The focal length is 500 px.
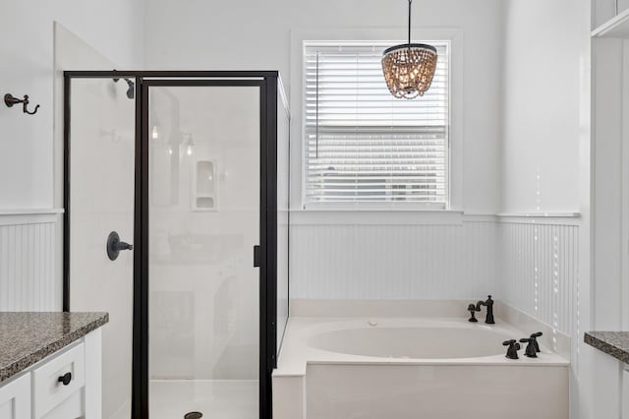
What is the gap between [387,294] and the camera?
10.7ft

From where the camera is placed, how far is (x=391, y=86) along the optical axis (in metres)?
2.56

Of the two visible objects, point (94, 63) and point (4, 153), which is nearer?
point (4, 153)

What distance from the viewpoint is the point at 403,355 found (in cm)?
308

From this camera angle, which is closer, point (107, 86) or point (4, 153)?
point (4, 153)

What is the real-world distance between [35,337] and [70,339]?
78 mm

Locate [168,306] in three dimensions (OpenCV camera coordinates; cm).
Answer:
(-66, 44, 226)

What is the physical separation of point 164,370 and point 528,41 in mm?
2601

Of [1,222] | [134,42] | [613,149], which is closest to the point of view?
[1,222]

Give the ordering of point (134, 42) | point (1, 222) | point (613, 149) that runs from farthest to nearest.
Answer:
point (134, 42), point (613, 149), point (1, 222)

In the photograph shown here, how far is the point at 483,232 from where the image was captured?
10.6 ft

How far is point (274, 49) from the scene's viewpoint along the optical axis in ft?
10.7

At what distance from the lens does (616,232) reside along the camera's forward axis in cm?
212

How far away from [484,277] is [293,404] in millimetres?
1627

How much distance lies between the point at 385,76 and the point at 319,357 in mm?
1449

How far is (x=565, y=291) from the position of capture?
2.38 meters

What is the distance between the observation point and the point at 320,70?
10.9 feet

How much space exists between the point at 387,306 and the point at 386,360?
0.87 metres

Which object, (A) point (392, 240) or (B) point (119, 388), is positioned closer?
(B) point (119, 388)

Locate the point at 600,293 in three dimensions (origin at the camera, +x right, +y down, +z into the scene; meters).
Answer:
(1.21, 0.36, 2.12)

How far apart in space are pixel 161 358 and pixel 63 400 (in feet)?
3.29

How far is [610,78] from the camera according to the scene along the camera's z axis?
2129 millimetres

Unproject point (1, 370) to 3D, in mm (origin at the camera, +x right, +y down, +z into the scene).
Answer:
(-617, 317, 984)
